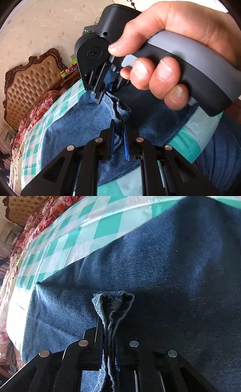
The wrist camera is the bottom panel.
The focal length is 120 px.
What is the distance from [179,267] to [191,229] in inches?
1.63

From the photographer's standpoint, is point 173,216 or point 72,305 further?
point 72,305

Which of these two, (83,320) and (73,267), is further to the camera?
(73,267)

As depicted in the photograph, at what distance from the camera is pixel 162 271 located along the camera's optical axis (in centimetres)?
11.0

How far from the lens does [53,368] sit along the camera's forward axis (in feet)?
0.182

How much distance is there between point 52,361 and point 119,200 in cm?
29.5

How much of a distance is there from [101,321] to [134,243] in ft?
0.289

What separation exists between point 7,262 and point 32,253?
2102 millimetres

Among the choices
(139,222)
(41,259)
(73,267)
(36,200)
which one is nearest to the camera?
(139,222)

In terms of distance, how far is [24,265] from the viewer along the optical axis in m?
0.491

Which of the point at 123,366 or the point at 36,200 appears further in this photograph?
the point at 36,200

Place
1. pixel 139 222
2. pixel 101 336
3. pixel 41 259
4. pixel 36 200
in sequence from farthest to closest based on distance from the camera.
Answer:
pixel 36 200 > pixel 41 259 > pixel 139 222 > pixel 101 336

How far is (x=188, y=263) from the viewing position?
0.097 m

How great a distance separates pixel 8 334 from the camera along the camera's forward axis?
16.13 inches

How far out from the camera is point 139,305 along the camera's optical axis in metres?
0.118

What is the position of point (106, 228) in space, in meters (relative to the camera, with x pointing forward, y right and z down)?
(0.206, -0.023, -0.121)

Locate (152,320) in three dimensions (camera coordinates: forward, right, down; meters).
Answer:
(0.109, 0.029, 0.024)

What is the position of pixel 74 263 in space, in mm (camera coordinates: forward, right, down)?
(202, -80, -53)

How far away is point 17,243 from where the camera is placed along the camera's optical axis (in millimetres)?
1063

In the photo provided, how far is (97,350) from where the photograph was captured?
74mm

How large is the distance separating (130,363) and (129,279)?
0.084 metres

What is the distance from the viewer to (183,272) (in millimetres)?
100

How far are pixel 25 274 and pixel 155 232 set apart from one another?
55.1cm
